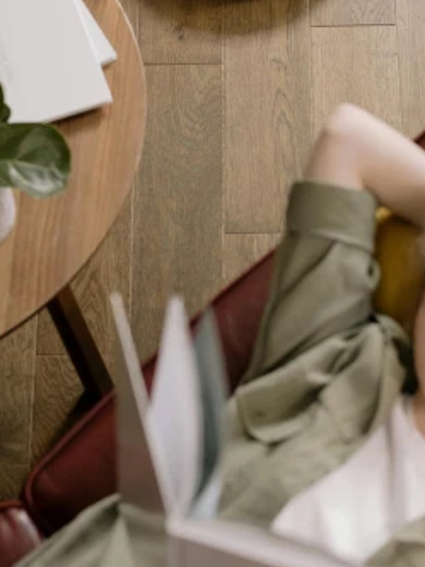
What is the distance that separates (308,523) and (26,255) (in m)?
0.49

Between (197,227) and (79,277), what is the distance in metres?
0.21

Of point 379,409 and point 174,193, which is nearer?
point 379,409

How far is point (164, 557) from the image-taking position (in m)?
0.89

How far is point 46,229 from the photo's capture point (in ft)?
5.00

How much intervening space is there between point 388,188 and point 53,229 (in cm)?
41

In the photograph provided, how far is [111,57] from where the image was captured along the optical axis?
1591 millimetres

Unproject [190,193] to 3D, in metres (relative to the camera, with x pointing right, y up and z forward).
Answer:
(-0.04, 0.15, 2.06)

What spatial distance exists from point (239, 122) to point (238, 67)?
0.34 feet

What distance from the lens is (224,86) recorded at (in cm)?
212

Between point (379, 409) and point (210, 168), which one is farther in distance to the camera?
point (210, 168)

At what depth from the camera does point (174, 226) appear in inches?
80.6

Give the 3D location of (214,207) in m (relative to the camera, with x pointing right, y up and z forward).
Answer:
(0.00, 0.13, 2.05)

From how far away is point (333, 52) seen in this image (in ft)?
7.02

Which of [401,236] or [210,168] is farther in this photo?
[210,168]

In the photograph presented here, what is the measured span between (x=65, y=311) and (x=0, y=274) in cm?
20

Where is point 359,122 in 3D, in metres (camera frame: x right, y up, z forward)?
(0.18, 0.19, 1.45)

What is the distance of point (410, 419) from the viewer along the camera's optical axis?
1.32 metres

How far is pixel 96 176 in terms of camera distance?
60.8 inches

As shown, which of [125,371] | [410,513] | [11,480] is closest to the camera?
[125,371]

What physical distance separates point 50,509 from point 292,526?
1.10ft

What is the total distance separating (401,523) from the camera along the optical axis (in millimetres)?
1272

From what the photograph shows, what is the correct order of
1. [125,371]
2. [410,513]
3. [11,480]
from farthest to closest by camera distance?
[11,480]
[410,513]
[125,371]
